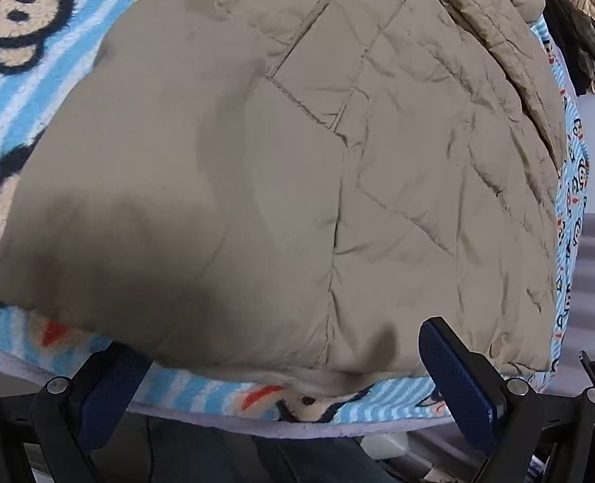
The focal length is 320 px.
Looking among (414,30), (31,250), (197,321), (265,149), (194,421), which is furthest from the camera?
(414,30)

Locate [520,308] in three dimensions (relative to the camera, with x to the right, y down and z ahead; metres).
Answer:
(0.195, 0.061, 0.225)

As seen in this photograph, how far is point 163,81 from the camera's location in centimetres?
8.0

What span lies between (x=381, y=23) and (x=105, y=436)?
0.750 feet

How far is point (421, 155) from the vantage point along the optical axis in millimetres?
157

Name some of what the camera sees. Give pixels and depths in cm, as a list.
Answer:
- tan quilted puffer jacket (311, 143): 11.9 cm

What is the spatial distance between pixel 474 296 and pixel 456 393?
0.116 m

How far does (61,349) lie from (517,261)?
31.7 centimetres

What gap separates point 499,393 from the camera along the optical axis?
0.212 feet

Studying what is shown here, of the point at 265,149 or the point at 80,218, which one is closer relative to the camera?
the point at 80,218

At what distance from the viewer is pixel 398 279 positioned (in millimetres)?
135

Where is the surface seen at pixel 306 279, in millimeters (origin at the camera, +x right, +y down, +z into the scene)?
(3, 13, 105)

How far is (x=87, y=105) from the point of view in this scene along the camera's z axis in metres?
0.068

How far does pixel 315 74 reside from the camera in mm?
125

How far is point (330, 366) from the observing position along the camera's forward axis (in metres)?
0.115

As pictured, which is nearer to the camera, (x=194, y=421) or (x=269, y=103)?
(x=269, y=103)

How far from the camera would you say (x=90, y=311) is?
0.230 ft

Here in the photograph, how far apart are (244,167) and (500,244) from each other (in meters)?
0.206
